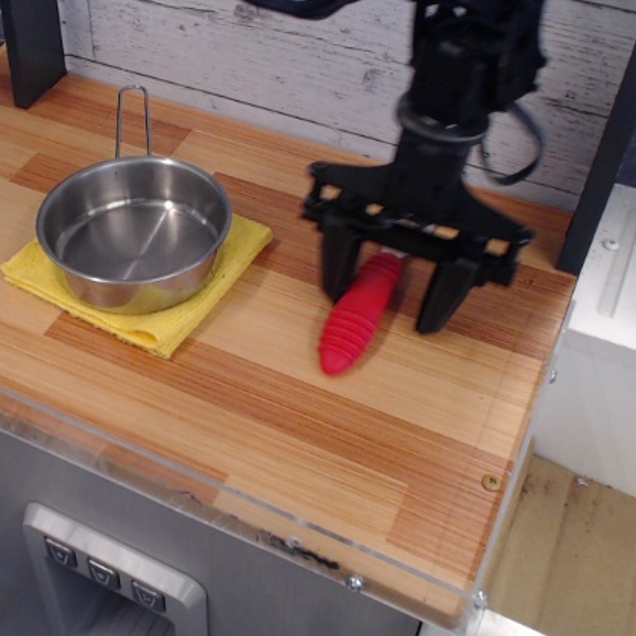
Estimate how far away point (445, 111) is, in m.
0.380
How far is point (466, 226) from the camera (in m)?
0.410
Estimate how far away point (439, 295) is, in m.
0.429
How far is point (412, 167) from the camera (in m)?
0.402
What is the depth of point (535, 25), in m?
0.356
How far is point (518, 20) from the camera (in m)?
0.342
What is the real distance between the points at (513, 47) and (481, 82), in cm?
2.0
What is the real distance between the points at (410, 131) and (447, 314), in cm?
9.7
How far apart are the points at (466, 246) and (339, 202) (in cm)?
6.1
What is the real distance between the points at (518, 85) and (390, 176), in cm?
6.5
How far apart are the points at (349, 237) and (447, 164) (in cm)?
6.0
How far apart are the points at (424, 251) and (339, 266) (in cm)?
4.1
